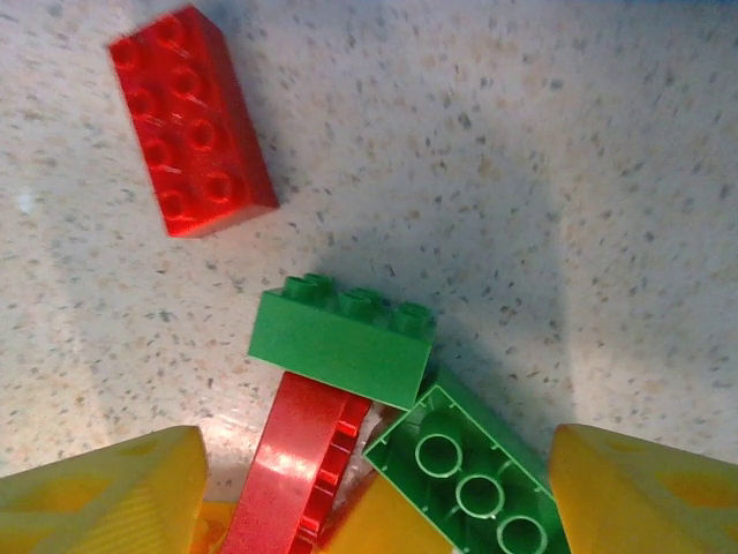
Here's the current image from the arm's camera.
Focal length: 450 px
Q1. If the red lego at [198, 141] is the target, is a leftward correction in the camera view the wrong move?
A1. no

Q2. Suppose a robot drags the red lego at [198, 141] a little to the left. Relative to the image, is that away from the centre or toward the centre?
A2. away from the centre

